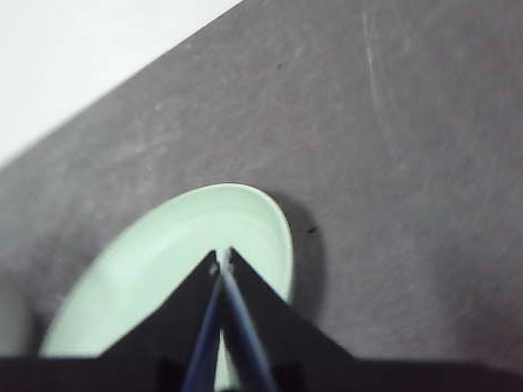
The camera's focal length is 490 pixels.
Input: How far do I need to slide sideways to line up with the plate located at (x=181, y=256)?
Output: 1.2 in to the left
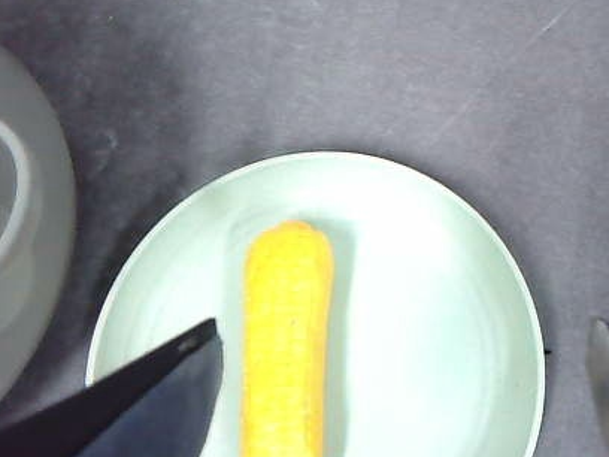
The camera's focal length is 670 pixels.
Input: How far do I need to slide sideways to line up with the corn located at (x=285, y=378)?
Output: 2.0 in to the left
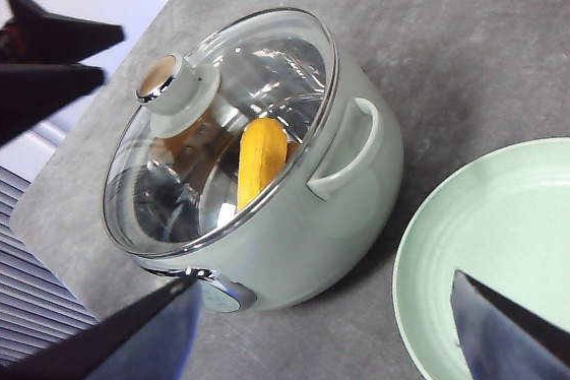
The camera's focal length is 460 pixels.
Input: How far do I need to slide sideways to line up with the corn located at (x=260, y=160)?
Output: 2.3 in to the left
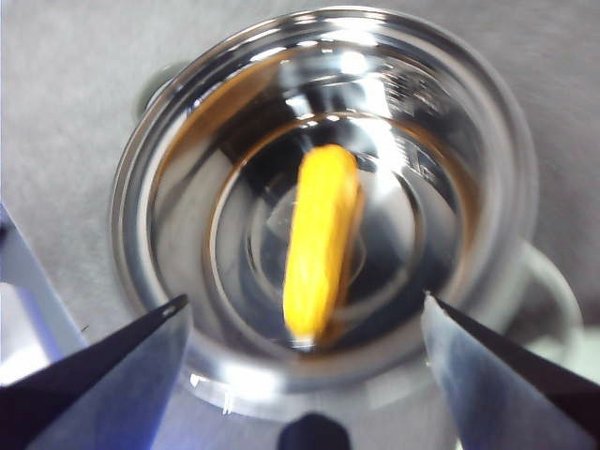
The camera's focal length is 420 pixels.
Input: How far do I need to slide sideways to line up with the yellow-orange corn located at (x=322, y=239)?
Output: 0.4 in to the right
